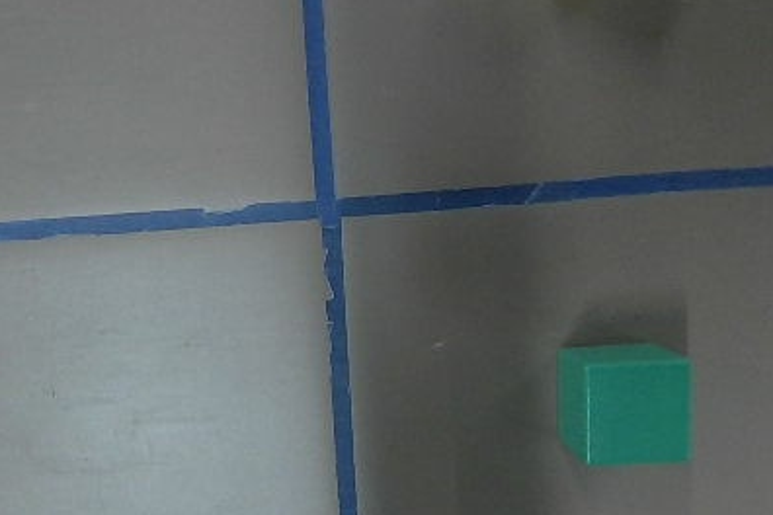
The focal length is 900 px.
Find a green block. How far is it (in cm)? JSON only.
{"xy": [623, 395], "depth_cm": 42.3}
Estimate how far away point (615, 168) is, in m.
0.449
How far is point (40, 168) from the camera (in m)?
0.458
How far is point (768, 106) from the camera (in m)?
0.442
